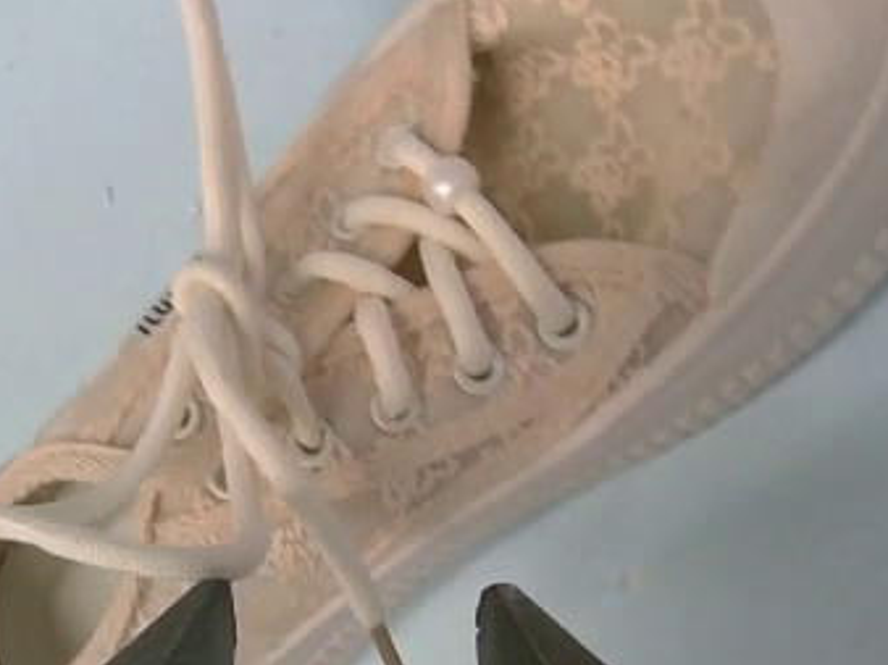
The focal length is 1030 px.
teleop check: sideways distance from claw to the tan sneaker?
0.050 m to the right.
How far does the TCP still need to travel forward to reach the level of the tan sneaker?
About 0.076 m.
